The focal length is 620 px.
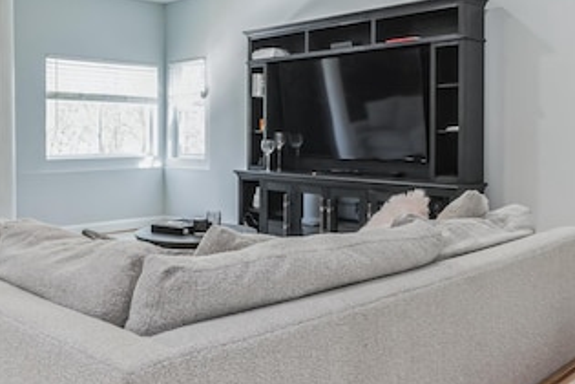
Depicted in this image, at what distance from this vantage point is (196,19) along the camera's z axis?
6561mm

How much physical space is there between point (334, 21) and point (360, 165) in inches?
46.2

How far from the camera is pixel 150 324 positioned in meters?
1.23

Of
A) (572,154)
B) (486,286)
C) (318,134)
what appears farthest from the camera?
(318,134)

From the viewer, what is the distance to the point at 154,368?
106 centimetres

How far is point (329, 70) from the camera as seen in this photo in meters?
5.03

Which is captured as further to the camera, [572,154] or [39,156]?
[39,156]

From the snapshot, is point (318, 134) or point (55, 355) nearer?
point (55, 355)

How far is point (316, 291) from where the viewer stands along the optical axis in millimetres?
1495

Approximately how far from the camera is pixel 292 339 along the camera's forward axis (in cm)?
129

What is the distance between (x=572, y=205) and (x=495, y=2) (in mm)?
1452

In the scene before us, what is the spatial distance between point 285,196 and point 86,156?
7.84 ft

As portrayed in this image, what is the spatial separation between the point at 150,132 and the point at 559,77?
4.42m

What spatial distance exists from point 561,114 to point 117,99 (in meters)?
4.45

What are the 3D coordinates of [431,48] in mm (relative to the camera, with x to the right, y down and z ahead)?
(1002, -1006, 4296)

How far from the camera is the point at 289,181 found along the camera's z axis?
17.0 ft

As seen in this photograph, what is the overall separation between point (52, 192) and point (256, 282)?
5244 mm

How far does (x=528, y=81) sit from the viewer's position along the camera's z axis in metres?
4.17

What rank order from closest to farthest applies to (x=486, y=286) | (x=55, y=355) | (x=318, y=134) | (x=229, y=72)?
(x=55, y=355) → (x=486, y=286) → (x=318, y=134) → (x=229, y=72)

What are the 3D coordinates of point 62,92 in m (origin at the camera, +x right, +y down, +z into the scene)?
(-2.29, -1.01, 6.12)

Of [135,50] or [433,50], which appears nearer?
[433,50]

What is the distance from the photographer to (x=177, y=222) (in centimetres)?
415

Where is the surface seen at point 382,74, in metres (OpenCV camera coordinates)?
(0.72, -0.90, 4.67)
